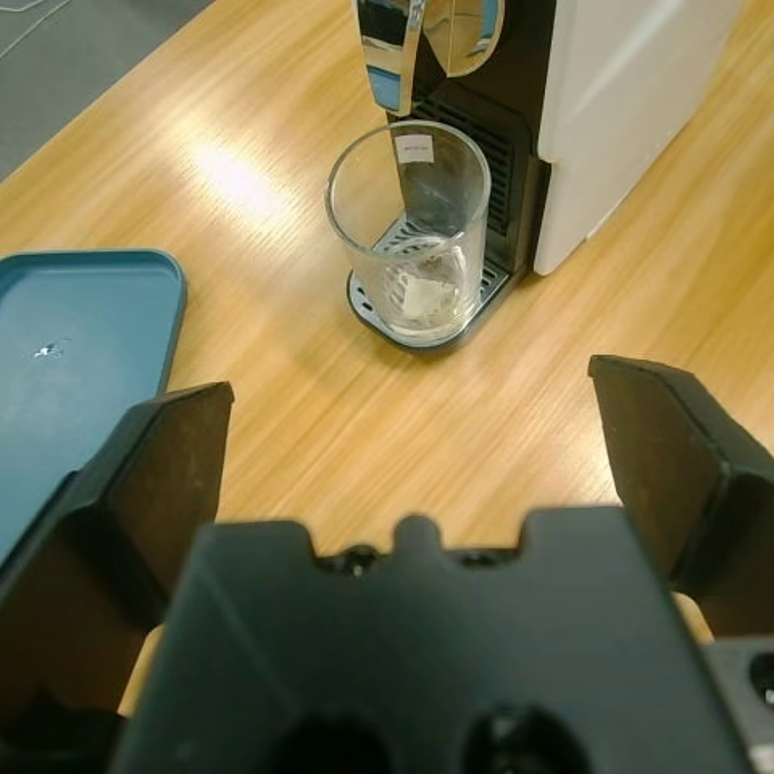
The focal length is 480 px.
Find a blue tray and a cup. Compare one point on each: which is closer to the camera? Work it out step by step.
Blue tray: at (65, 337), depth ≈ 33.6 cm
Cup: at (434, 224), depth ≈ 28.2 cm
Depths: 28.2 < 33.6
Closer: cup
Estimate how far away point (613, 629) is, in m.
0.05
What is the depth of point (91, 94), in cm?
158.1
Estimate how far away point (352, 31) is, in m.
0.40
